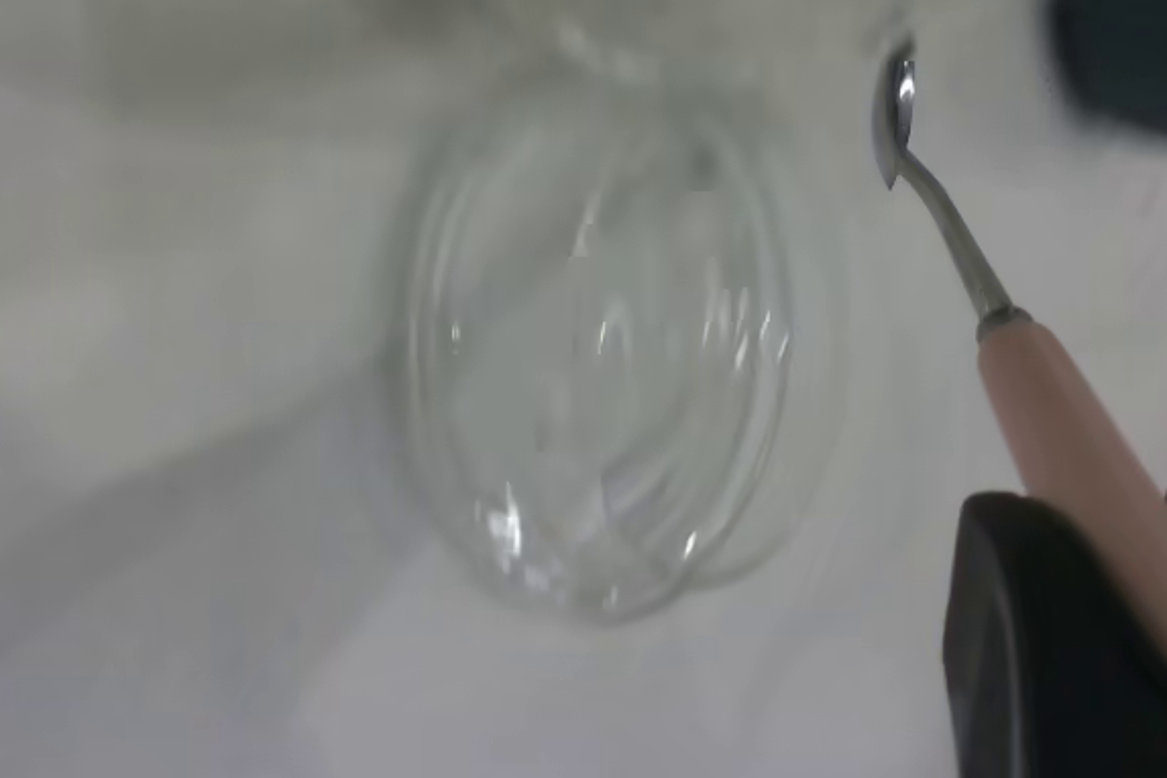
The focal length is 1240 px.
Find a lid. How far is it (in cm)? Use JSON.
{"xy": [601, 361], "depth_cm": 21.5}
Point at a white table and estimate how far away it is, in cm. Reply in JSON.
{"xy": [133, 310], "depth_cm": 15.2}
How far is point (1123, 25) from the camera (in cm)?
31.8
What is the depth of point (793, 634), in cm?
26.6
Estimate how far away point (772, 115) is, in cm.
25.3
